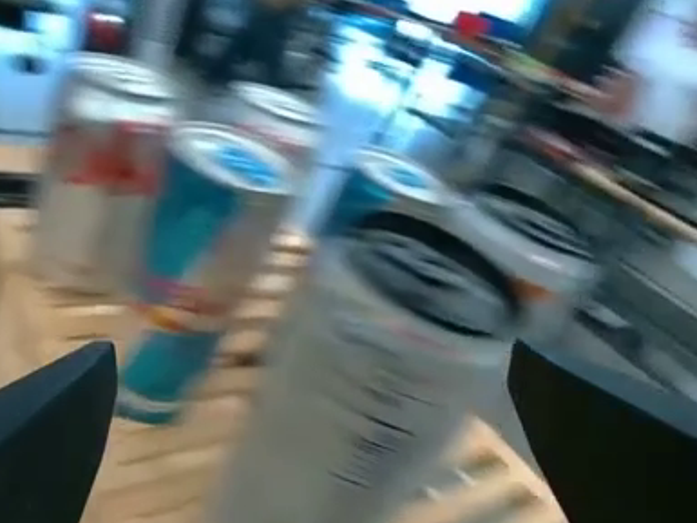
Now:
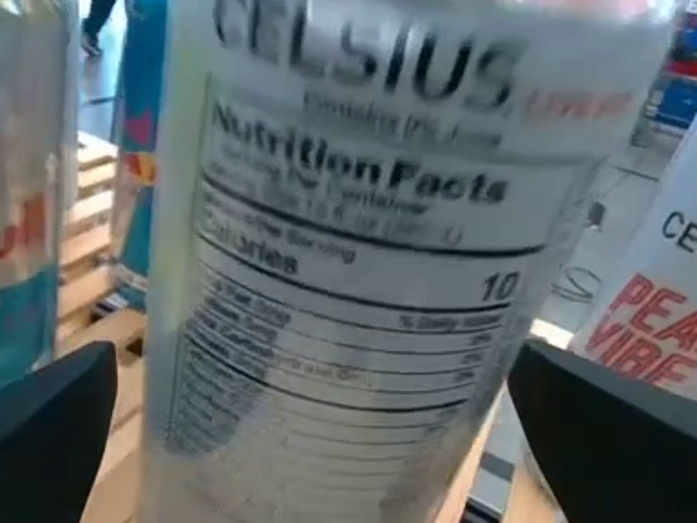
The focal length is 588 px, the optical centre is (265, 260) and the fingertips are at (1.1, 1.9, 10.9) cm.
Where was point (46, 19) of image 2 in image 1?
[274, 208]
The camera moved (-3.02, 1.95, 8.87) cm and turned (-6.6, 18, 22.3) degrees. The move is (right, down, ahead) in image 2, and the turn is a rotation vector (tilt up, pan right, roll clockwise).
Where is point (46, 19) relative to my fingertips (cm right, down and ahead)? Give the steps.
Same point in image 1: (274, 208)
Lens distortion: small
Corrected for the turn = (274, 208) rotated by (6.6, -18, -22.3) degrees = (51, 173)
Shift in y = 173 - 19 = 154 px
Pixels from centre = 173 - 260 = -87 px
Depth = (focal length * move down - pixels from centre * move ahead) / shift = (588 * 1.95 - (-87) * 8.87) / 154 = (1146.6 - (-771.69)) / 154 = 1918.29 / 154 = 12.5 cm
Right of the camera = (x - centre x) * depth / focal length = (46 - 265) * 12.5 / 588 = -4.7 cm
Down from the camera = (y - centre y) * depth / focal length = (19 - 260) * 12.5 / 588 = -5.1 cm
From the fingertips = (right, down, depth) - fingertips = (-4.7, -5.1, 12.5) - (1.1, 1.9, 10.9) = (-5.8, -7.0, 1.6) cm
Between the fingers? no
